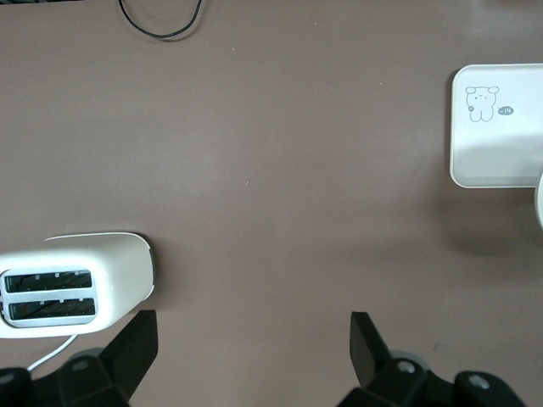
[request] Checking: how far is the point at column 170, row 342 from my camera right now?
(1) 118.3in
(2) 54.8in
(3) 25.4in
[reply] 3
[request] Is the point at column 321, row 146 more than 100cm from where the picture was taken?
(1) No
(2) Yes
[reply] 1
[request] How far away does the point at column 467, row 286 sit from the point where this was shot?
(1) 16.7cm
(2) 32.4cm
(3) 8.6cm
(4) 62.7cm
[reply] 4
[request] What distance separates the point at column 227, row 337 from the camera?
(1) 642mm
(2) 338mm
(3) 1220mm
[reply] 1
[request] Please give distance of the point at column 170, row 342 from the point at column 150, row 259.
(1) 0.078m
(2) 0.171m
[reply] 2
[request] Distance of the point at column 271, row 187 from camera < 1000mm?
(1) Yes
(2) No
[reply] 1
